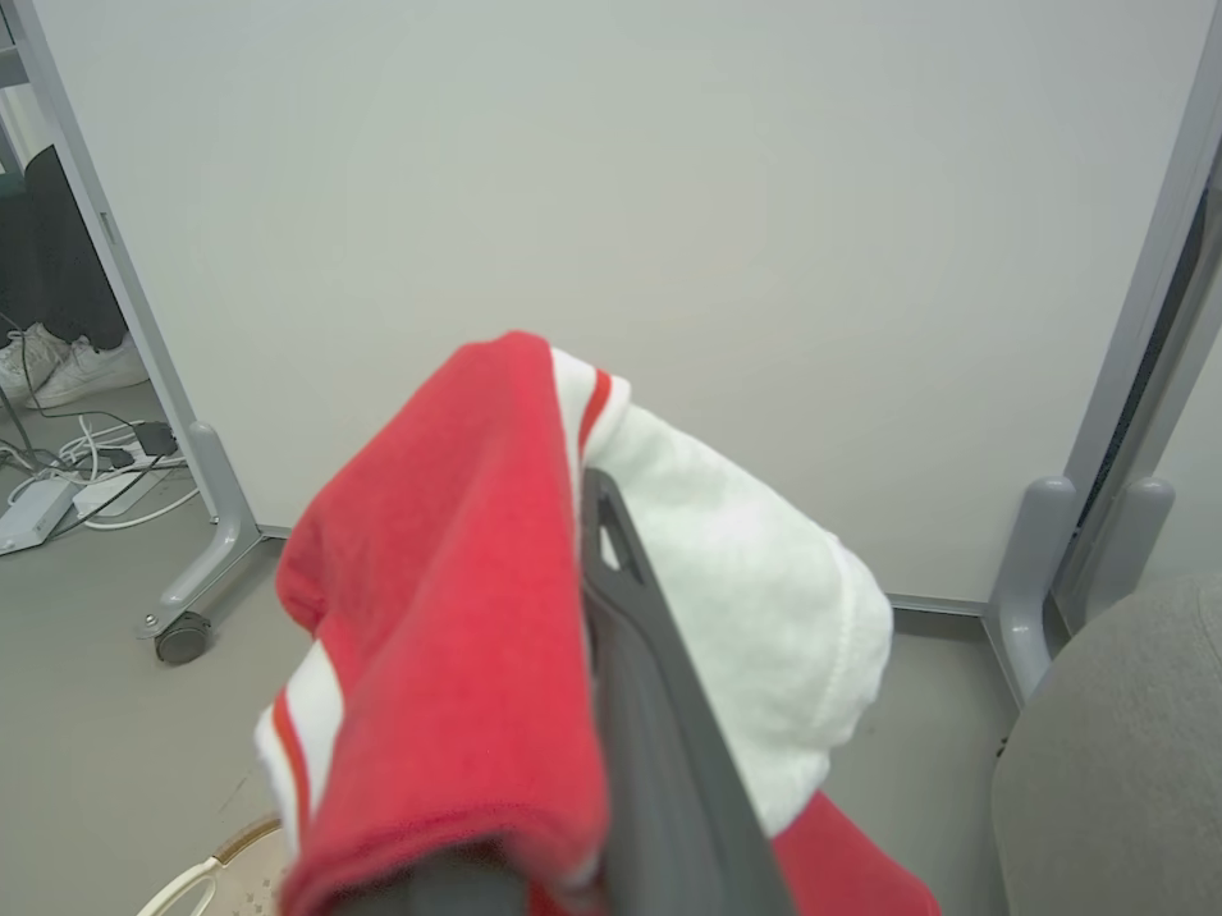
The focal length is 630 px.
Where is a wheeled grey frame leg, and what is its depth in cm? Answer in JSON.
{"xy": [177, 628], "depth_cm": 75.8}
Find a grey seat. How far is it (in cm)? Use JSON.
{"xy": [1195, 782], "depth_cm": 25.7}
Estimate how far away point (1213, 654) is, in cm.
28.7
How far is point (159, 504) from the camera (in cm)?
109.9
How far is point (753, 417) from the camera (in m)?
0.600
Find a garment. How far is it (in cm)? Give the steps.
Position in the image: (81, 305)
Edge pixels: (24, 180), (91, 344)
Apparent size = sqrt((91 - 24)^2 + (344 - 180)^2) = 177 px
Physical size ≈ 38.6 cm
Distance from the camera = focal length * physical size / apparent size = 630 * 38.6 / 177 = 137.4 cm
